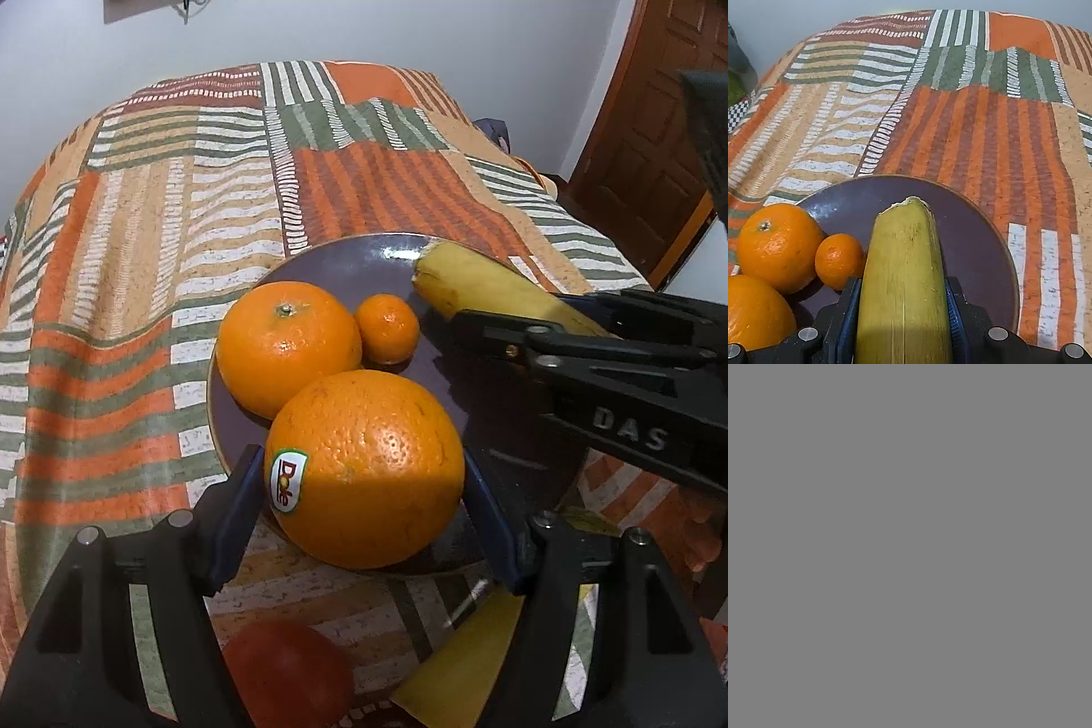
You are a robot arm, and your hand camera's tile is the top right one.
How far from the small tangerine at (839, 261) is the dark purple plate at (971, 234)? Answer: The 3D distance between the dark purple plate at (971, 234) and the small tangerine at (839, 261) comes to 80 millimeters.
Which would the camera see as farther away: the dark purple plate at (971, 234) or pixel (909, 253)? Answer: Of the dark purple plate at (971, 234) and pixel (909, 253), the one with the larger depth is the dark purple plate at (971, 234).
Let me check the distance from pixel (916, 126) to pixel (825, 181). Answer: A string stretched from pixel (916, 126) to pixel (825, 181) would measure 103 millimeters.
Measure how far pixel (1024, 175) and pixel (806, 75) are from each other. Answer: The real-world distance between pixel (1024, 175) and pixel (806, 75) is approximately 333 millimeters.
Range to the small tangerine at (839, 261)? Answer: The depth of the small tangerine at (839, 261) is 138 millimeters.
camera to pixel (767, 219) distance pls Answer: Pixel (767, 219) lies at roughly 147 millimeters from the camera.
